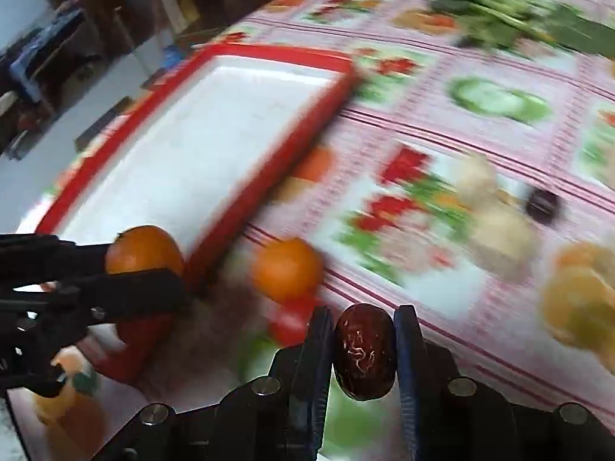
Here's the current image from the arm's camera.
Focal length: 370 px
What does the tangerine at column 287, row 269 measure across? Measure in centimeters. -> ~3.8 centimeters
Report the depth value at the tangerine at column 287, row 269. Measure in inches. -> ~7.0 inches
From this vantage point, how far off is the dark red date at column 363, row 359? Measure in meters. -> ~0.105 meters
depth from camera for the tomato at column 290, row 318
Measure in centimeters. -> ~16.3 centimeters
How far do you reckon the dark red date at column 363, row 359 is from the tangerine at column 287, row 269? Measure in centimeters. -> ~8.3 centimeters
